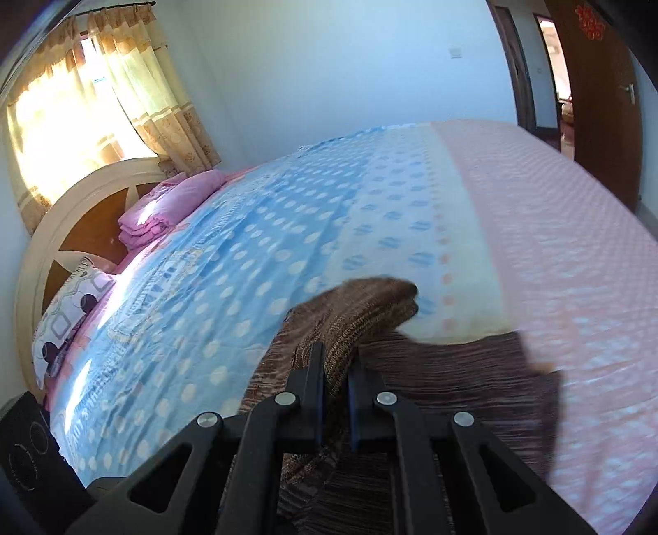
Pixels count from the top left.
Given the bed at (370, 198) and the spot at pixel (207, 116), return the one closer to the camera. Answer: The bed at (370, 198) is closer.
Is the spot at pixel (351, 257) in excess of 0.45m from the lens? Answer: no
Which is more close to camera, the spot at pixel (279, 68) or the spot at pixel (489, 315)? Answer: The spot at pixel (489, 315) is nearer the lens.
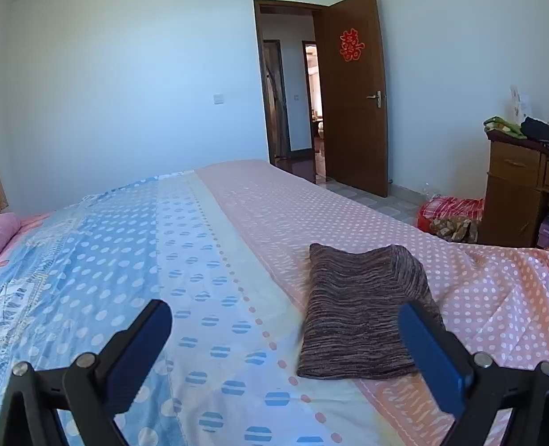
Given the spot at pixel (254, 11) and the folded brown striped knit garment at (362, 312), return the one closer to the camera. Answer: The folded brown striped knit garment at (362, 312) is closer.
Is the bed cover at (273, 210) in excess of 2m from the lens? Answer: no
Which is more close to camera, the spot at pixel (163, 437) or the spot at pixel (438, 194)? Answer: The spot at pixel (163, 437) is nearer the lens.
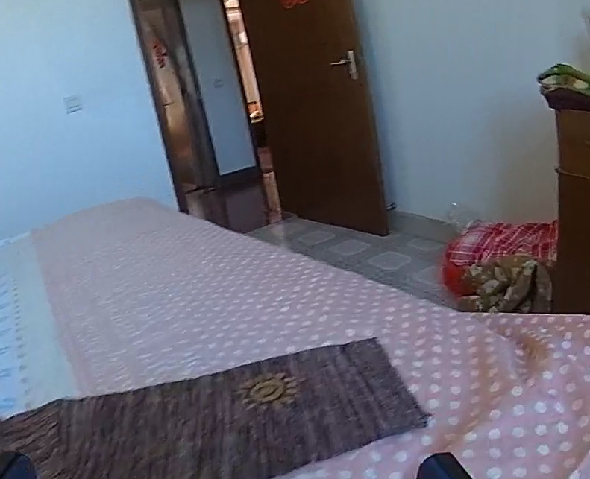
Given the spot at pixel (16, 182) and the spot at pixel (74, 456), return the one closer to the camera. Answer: The spot at pixel (74, 456) is closer.
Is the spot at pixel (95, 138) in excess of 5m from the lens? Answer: no
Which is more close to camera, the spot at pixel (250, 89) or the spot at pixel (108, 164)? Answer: The spot at pixel (108, 164) is nearer the lens.
